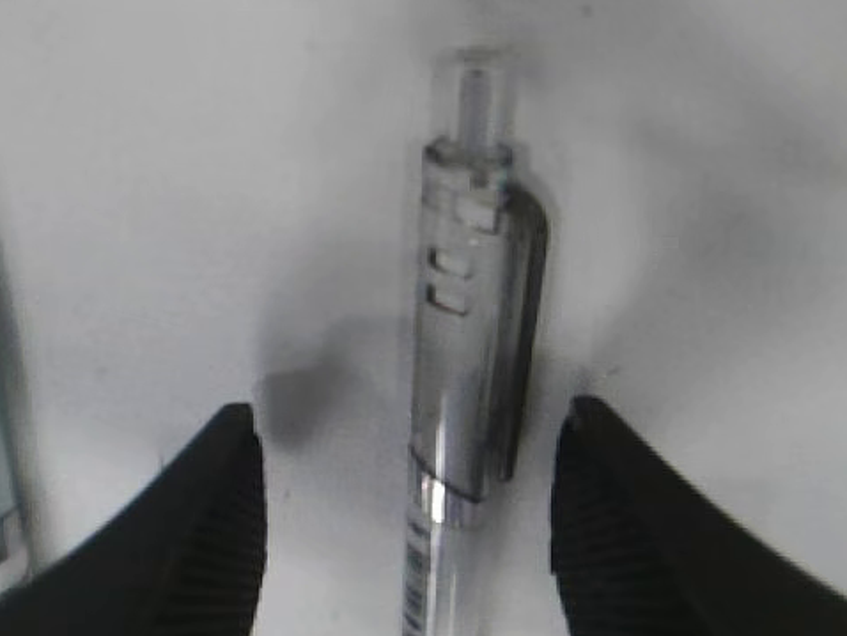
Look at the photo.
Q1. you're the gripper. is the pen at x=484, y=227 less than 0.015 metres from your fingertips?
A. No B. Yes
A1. A

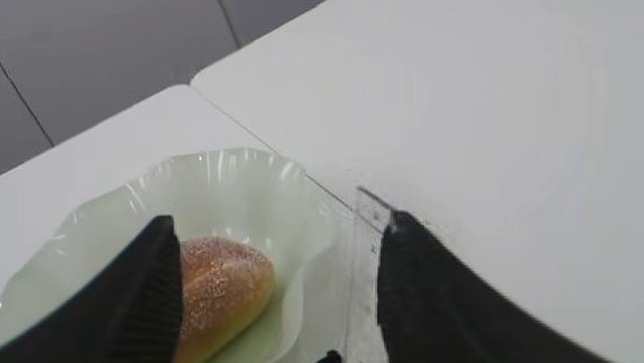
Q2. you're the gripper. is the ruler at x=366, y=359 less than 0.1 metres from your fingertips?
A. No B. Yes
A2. A

